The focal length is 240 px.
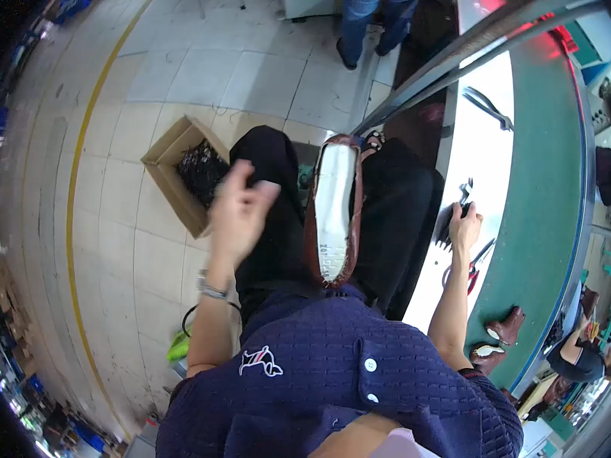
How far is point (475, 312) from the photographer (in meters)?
0.53

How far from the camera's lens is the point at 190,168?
1.09 m

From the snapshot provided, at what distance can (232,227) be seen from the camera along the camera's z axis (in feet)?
0.97

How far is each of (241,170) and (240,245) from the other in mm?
108

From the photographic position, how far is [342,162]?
327 millimetres

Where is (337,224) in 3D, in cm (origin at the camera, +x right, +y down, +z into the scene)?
(4.7, -0.7, 33.6)

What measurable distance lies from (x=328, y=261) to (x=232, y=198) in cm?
16.8

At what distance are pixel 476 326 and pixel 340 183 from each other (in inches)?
25.18

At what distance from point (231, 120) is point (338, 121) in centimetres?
58.2

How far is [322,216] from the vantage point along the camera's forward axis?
33.5 centimetres

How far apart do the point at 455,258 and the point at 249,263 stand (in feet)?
1.42

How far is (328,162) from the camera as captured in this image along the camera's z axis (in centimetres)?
32.7

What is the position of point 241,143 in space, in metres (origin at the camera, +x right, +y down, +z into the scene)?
(-0.132, -0.173, 0.443)

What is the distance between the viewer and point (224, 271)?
0.979ft

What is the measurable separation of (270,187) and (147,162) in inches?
31.66

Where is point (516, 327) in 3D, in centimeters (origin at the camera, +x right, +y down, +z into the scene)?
(72.1, 34.0, 50.4)

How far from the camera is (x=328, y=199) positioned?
333mm

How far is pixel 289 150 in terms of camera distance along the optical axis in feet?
1.56
